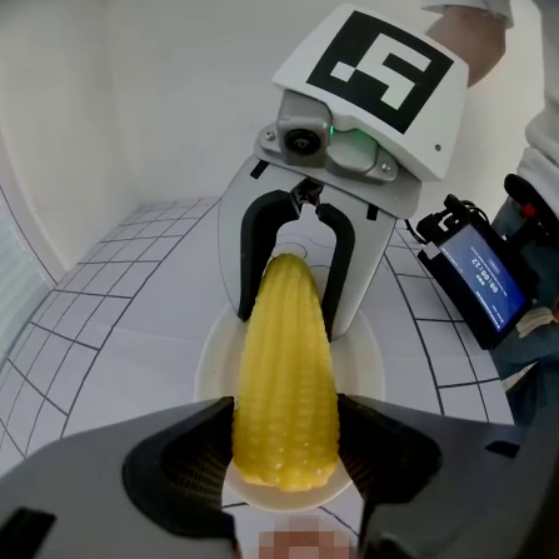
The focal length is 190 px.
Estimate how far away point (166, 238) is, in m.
0.268
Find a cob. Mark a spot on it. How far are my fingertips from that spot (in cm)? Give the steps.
Where the fingertips would meet: at (292, 395), depth: about 11.0 cm
Cob: at (285, 378), depth: about 8.2 cm
Forward = object depth - fingertip depth = 8.2 - 11.0 = -2.8 cm
Right of the fingertips: about -0.5 cm
Down from the fingertips: about -2.2 cm
Straight-line distance = sqrt(forward^2 + right^2 + down^2) = sqrt((-2.8)^2 + (-0.5)^2 + (-2.2)^2) = 3.6 cm
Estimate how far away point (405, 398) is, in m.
0.112
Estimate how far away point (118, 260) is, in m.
0.236
